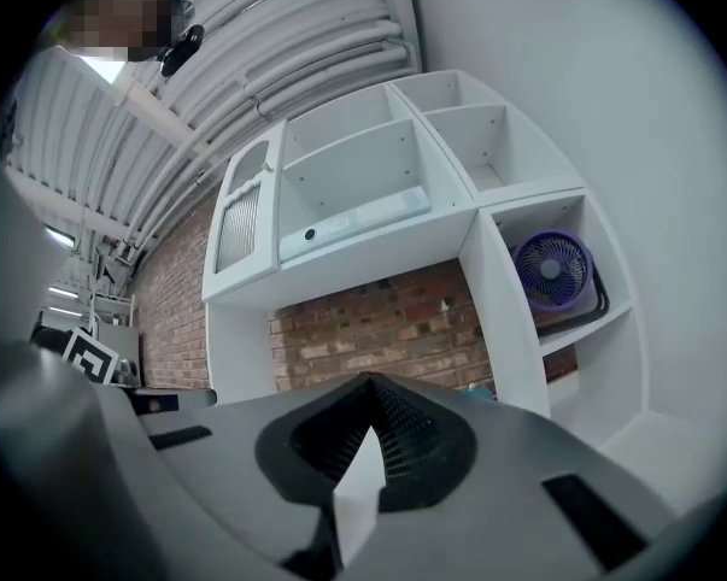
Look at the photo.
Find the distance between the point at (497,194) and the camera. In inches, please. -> Close to 10.3 in.
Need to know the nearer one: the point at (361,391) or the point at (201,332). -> Going with the point at (361,391).
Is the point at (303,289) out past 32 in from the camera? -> no
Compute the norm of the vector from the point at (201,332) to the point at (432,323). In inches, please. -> Straight line: 51.9 in.
